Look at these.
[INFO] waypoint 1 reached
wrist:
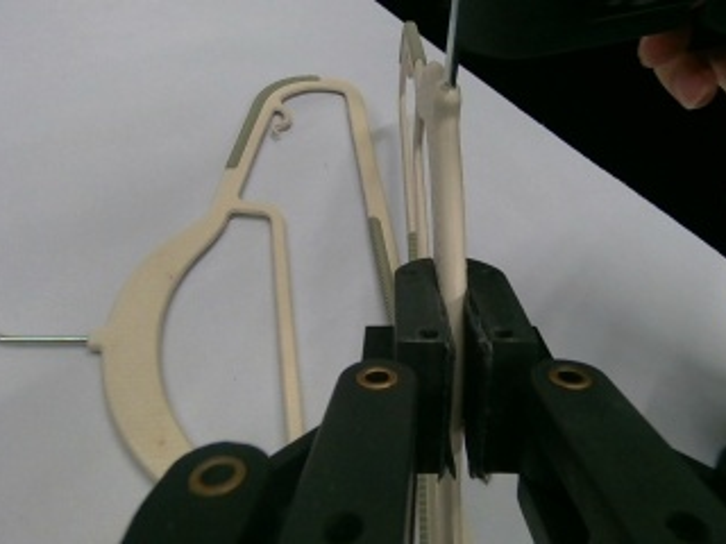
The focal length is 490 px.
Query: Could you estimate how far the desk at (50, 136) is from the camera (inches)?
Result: About 9.5 inches
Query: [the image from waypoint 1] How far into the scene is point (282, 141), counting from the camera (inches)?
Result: About 11.4 inches
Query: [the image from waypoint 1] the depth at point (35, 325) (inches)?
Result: About 7.3 inches
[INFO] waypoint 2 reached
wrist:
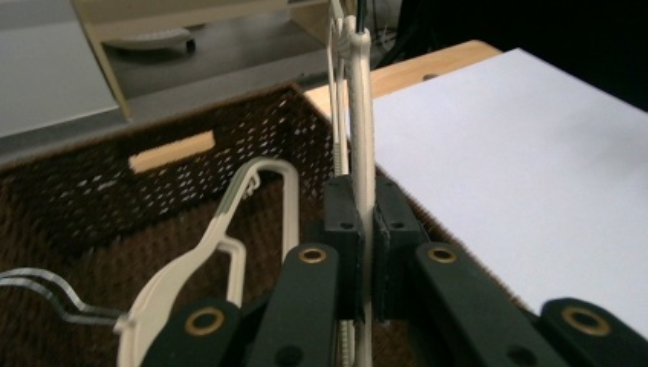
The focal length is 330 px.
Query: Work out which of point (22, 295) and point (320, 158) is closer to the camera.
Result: Point (22, 295)
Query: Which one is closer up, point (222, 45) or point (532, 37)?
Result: Point (532, 37)
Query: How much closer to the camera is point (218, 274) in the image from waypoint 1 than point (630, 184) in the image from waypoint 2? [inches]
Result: 9.6 inches
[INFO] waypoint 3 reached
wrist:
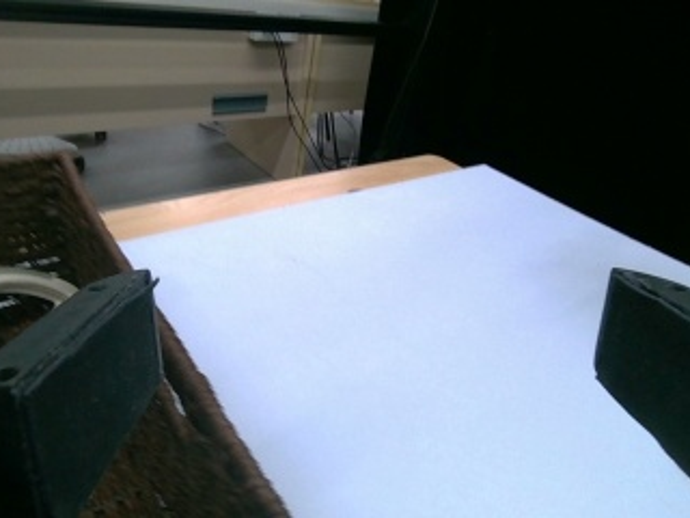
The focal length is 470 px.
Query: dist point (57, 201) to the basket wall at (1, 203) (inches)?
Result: About 1.3 inches
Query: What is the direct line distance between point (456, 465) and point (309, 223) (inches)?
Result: About 11.9 inches
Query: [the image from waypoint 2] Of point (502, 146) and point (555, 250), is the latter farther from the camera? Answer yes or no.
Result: No
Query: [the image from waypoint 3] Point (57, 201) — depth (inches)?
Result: About 12.4 inches
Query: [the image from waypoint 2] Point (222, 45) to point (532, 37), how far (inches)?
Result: About 59.0 inches
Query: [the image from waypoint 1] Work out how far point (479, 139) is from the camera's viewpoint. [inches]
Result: About 14.0 inches
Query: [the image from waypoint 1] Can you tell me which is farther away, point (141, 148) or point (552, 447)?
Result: Point (141, 148)
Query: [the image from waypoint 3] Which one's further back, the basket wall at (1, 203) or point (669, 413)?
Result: The basket wall at (1, 203)
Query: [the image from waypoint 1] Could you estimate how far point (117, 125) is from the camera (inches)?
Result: About 10.2 inches
